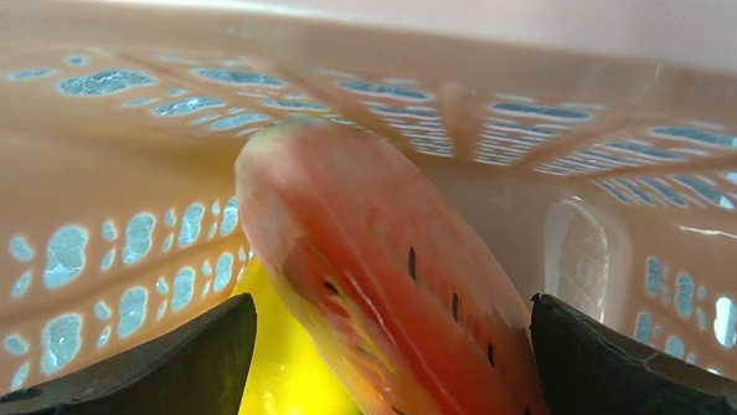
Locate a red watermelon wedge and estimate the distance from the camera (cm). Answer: (410, 319), 10.2 cm
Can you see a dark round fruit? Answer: no
